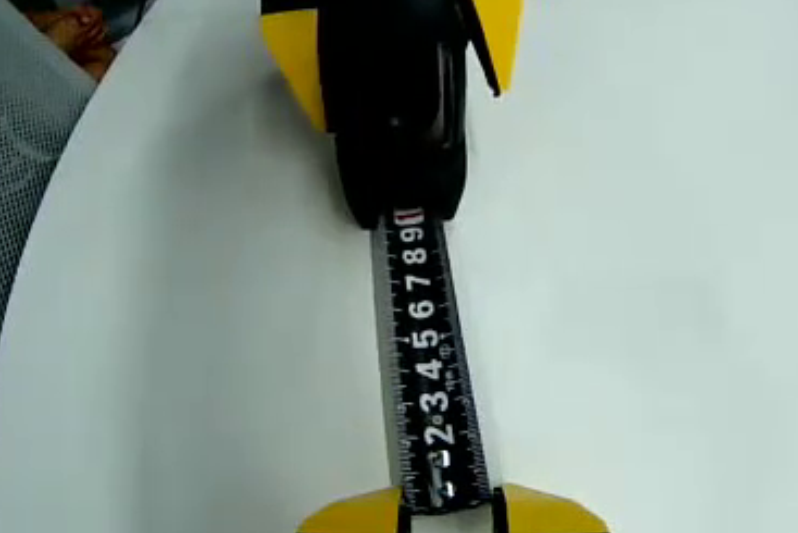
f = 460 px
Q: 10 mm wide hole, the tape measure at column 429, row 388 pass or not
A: no
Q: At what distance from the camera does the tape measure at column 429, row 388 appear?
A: 0.13 m
